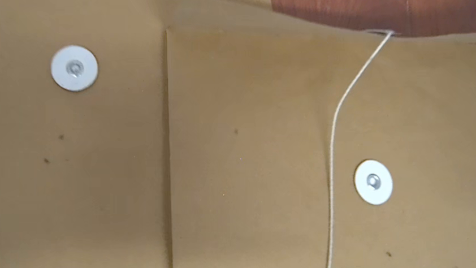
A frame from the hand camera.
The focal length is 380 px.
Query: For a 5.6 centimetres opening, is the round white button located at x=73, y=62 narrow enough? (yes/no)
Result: Yes.
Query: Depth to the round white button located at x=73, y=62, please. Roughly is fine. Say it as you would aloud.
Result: Twenty-one centimetres.
